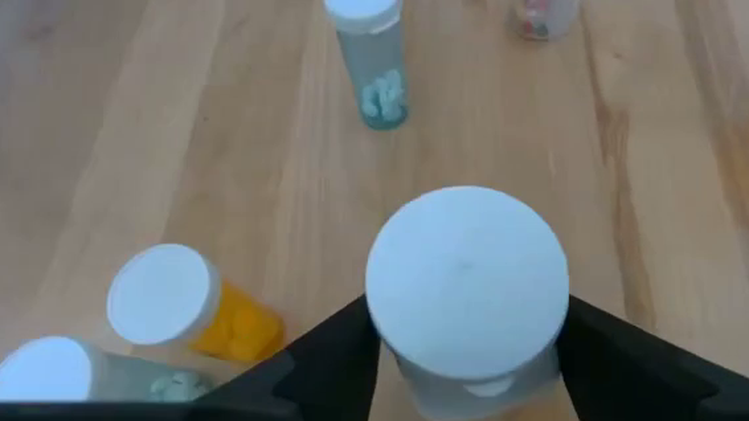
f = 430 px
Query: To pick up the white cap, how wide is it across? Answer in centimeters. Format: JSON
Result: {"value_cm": 3.8}
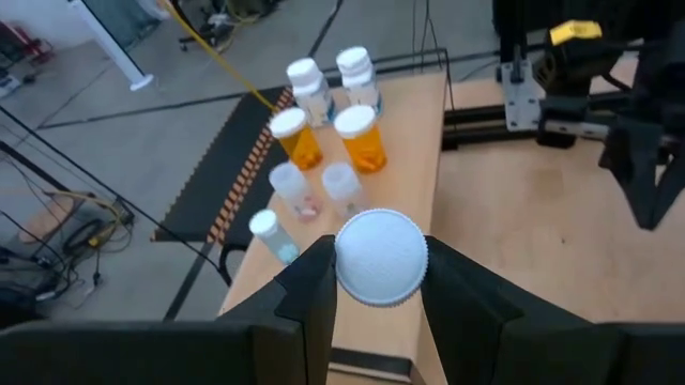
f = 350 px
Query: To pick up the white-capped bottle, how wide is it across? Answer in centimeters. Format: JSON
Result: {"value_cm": 2.4}
